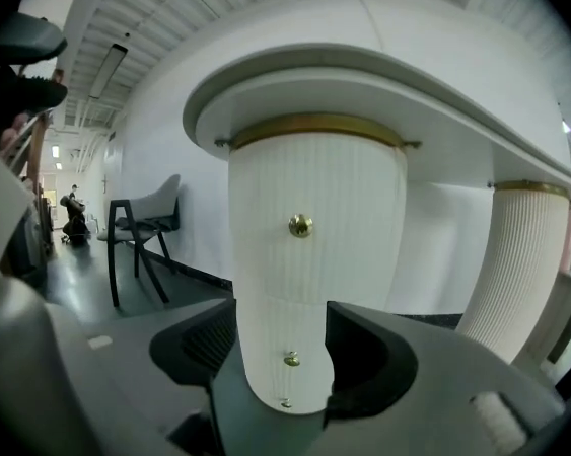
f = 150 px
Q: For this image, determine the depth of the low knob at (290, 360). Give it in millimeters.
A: 214
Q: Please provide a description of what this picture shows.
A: The picture shows a wide-angle indoor view of a white piece of furniture with ribbed, rounded supports, gold-coloured trim and shiny knobs, with gripper jaws in the foreground and a chair against a white wall to the left.
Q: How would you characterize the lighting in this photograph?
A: Bright indoor lighting
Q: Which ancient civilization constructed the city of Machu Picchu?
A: Machu Picchu was constructed by the Inca civilization.
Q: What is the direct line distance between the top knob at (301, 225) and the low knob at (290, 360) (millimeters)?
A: 234
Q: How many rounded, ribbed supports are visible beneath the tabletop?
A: Two rounded, ribbed supports are visible.
